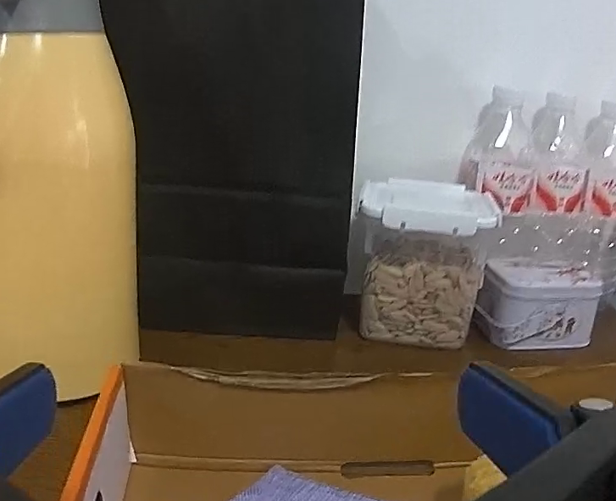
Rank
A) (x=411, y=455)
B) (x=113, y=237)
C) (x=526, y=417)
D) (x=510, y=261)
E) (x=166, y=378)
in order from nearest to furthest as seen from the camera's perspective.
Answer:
(x=526, y=417) → (x=166, y=378) → (x=411, y=455) → (x=113, y=237) → (x=510, y=261)

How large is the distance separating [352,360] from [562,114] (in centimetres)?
32.9

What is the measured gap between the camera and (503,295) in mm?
543

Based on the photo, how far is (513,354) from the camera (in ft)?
1.775

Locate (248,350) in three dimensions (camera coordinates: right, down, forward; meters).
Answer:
(-0.049, 0.084, 0.526)

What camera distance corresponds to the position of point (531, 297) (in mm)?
535

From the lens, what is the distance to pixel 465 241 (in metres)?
0.515

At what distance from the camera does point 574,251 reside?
611mm

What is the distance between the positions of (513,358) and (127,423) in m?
0.340

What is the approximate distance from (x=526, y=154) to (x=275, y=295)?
0.953 ft

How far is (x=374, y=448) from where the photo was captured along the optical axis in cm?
36.9

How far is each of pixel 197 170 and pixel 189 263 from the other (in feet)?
0.259

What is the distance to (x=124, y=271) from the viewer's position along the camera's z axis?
0.432 meters

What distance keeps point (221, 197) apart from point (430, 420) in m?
0.254

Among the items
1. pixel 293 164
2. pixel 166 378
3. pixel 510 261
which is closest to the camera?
pixel 166 378

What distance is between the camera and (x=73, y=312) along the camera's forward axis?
39.7cm

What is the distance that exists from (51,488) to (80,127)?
0.221 meters

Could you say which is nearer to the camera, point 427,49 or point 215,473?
point 215,473

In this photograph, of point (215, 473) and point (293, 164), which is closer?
point (215, 473)

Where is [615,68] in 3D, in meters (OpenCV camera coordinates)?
(0.338, -0.192, 0.611)

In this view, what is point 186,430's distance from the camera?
1.154 ft

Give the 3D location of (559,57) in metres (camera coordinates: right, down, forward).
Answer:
(0.267, -0.197, 0.604)

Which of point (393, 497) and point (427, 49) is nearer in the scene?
point (393, 497)
